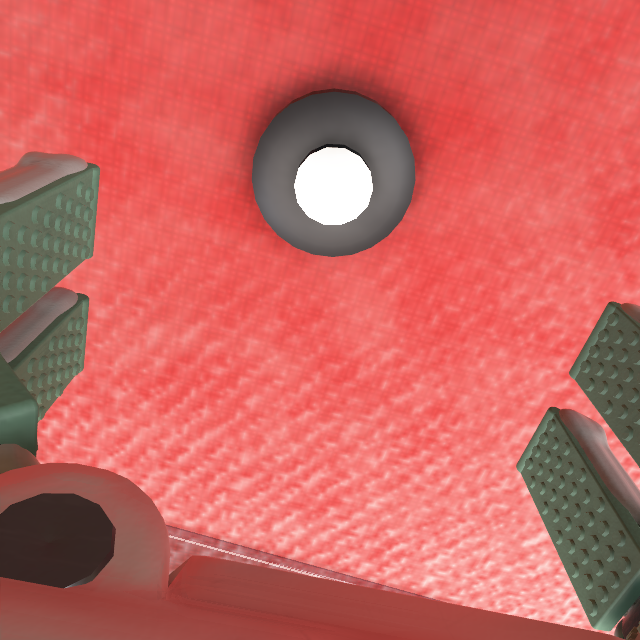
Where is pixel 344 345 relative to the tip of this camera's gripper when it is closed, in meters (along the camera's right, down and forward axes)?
(0.009, 0.010, 0.162)

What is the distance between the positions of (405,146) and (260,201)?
0.214ft

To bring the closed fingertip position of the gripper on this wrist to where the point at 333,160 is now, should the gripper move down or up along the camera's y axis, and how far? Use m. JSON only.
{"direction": "up", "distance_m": 0.067}

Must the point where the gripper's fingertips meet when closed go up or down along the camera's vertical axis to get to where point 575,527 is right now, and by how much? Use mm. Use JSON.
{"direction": "down", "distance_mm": 40}

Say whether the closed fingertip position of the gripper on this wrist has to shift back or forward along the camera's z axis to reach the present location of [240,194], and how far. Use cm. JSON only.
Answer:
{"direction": "forward", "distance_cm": 12.6}

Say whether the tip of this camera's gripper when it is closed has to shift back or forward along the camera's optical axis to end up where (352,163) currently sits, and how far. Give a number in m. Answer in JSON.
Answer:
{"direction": "forward", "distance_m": 0.091}

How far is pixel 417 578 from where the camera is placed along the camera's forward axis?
373 mm

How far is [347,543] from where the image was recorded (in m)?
0.358

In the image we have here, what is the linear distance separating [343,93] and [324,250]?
6.6 cm

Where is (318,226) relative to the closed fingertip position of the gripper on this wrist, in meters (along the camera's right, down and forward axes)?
(-0.004, -0.044, 0.112)

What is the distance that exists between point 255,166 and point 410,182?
0.066 metres

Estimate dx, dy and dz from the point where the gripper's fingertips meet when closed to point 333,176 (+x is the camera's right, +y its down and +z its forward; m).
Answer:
(0.002, -0.061, 0.094)

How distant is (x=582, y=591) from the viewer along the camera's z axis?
0.111m

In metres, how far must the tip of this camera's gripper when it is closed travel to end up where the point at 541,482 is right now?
0.061

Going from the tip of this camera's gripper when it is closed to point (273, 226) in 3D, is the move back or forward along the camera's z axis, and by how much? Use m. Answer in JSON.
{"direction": "forward", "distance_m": 0.116}

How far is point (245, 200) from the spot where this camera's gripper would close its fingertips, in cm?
14.5

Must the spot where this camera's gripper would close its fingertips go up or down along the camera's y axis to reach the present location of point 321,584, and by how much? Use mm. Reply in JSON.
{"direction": "down", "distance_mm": 18}

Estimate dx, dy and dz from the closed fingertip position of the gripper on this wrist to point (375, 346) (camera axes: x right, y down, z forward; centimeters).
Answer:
(2.6, 1.0, 16.2)

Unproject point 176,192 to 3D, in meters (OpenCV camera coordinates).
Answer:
(-0.066, -0.059, 0.255)

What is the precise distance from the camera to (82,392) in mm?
307
